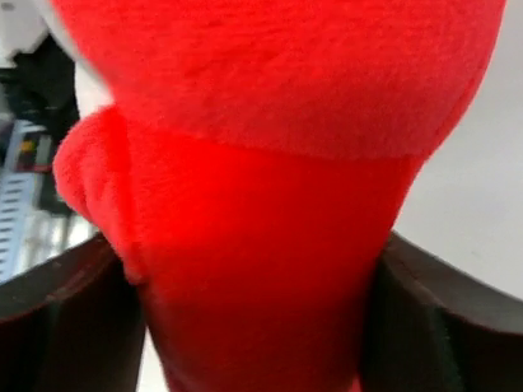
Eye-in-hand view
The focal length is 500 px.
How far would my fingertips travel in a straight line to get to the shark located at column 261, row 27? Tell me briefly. The shark located at column 261, row 27 is 85 millimeters away.
